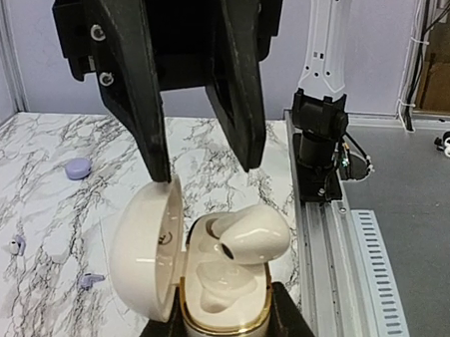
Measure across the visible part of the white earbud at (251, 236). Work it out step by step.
True size ≈ 1.7 cm
Opposite edges: (221, 246), (286, 225)
Size in the image = sqrt((286 - 221)^2 + (246 - 225)^2) = 68 px
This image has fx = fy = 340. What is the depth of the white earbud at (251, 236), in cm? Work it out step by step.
Depth = focal length * true size / size in the image = 340 * 1.7 / 68 = 8.5 cm
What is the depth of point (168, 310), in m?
0.07
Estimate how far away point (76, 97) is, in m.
0.83
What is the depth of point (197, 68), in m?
0.15
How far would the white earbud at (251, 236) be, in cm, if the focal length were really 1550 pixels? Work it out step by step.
Depth = focal length * true size / size in the image = 1550 * 1.7 / 68 = 38.8 cm
